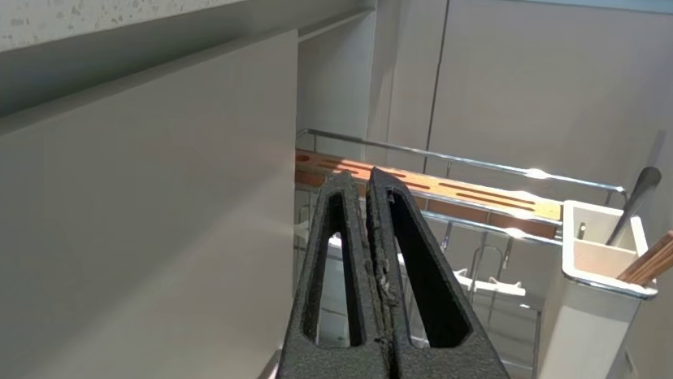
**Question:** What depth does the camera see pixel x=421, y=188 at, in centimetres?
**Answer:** 63.5

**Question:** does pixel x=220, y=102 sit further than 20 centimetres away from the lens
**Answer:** yes

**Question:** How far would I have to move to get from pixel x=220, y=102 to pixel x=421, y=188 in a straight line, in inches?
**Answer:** 13.4

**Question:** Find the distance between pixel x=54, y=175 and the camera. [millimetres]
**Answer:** 223

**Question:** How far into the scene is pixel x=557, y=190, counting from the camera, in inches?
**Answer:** 31.2

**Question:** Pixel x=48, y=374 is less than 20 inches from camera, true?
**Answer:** yes

